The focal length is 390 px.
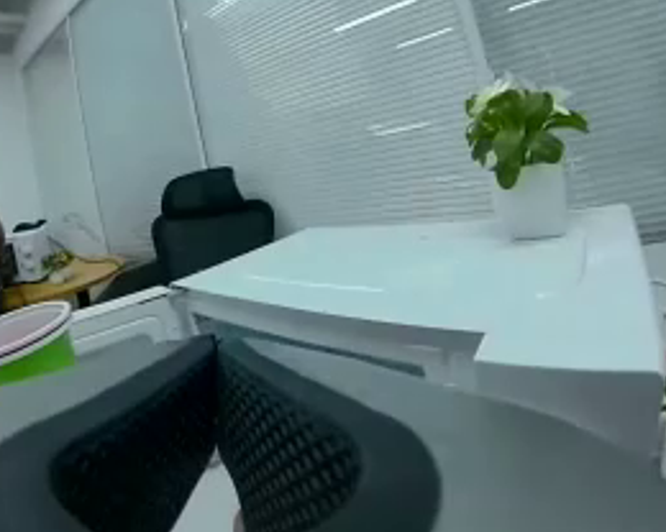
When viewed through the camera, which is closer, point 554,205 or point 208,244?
point 554,205

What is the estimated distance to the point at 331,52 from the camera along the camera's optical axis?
114.8cm

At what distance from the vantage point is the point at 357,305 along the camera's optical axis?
32.9 centimetres

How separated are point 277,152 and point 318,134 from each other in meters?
0.193

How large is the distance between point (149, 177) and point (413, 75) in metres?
1.447

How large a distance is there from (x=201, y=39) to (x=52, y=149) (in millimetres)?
2008

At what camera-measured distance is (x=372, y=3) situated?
1026 millimetres

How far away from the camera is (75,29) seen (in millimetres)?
1812

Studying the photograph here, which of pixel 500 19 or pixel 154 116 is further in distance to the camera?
pixel 154 116

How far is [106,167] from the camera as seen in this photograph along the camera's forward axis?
2.044m

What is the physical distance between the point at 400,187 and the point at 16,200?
337.9cm

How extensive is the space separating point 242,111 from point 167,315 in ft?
3.880

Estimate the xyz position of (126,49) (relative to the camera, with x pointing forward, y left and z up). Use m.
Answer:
(1.622, 1.076, 1.135)

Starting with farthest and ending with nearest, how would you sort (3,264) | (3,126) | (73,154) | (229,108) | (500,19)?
1. (3,126)
2. (73,154)
3. (3,264)
4. (229,108)
5. (500,19)

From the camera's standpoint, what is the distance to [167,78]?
1.541 metres

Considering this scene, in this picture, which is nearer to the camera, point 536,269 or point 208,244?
point 536,269

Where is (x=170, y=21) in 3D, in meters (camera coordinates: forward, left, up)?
(1.414, 0.713, 1.117)

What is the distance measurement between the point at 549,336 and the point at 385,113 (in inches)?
41.26

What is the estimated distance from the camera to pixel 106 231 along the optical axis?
7.416ft

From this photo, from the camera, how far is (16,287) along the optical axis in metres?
1.627

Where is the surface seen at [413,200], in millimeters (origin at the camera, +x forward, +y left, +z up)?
(1215, -251, 192)

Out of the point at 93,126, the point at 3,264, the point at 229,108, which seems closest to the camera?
the point at 229,108

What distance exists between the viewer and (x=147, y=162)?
180.8cm
